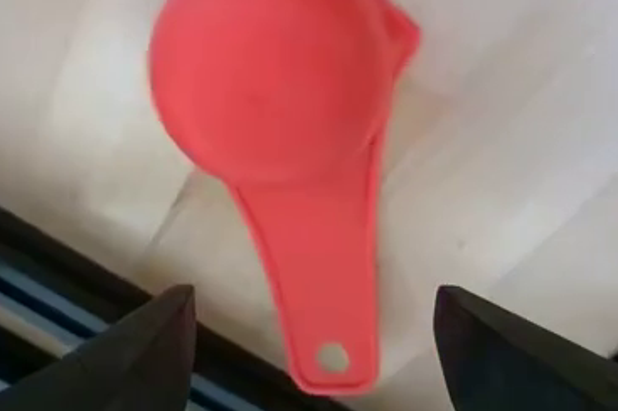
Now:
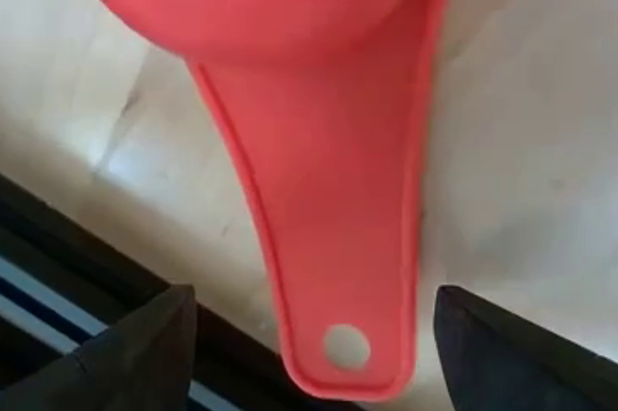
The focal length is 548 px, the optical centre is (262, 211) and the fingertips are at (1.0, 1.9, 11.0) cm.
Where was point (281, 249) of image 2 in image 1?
[285, 293]
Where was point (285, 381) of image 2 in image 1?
[287, 384]
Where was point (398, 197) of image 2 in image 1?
[363, 255]
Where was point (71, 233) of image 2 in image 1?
[125, 288]
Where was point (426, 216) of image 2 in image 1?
[381, 267]
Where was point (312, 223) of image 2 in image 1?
[307, 274]
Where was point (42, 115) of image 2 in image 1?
[111, 208]
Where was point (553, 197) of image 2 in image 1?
[458, 253]
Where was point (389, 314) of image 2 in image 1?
[362, 333]
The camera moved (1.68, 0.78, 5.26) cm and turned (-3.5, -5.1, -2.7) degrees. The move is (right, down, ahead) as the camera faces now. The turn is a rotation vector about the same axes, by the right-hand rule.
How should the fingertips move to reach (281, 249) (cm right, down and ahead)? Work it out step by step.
Match in image 1: (285, 293)
Lens distortion: small
With the camera's turn undone = (285, 293) rotated by (3.5, 5.1, 2.7) degrees = (331, 262)
Shift in x = 331 - 281 = 50 px
Pixels from centre = 331 - 262 = 69 px
Depth = (focal length × move right - pixels from centre × move ahead) / shift = (548 × 1.68 - 69 × 5.26) / 50 = (920.64 - 362.94) / 50 = 557.7 / 50 = 11.2 cm
Right of the camera = (x - centre x) × depth / focal length = (281 - 262) × 11.2 / 548 = 0.4 cm
Down from the camera = (y - centre y) × depth / focal length = (249 - 211) × 11.2 / 548 = 0.8 cm
From the fingertips = (right, down, depth) - fingertips = (0.4, 0.8, 11.2) - (1.0, 1.9, 11.0) = (-0.6, -1.1, 0.2) cm
Between the fingers? maybe
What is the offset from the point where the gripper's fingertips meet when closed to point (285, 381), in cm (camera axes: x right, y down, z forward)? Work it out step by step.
Match in image 1: (287, 384)
Lens distortion: small
With the camera's turn undone = (287, 384) rotated by (3.5, 5.1, 2.7) degrees = (328, 351)
Shift in x = 328 - 285 = 43 px
Pixels from centre = 328 - 262 = 66 px
Depth = (focal length × move right - pixels from centre × move ahead) / shift = (548 × 1.68 - 66 × 5.26) / 43 = (920.64 - 347.16) / 43 = 573.48 / 43 = 13.3 cm
Right of the camera = (x - centre x) × depth / focal length = (285 - 262) × 13.3 / 548 = 0.6 cm
Down from the camera = (y - centre y) × depth / focal length = (381 - 211) × 13.3 / 548 = 4.1 cm
From the fingertips = (right, down, depth) - fingertips = (0.6, 4.1, 13.3) - (1.0, 1.9, 11.0) = (-0.4, 2.2, 2.3) cm
Between the fingers? no
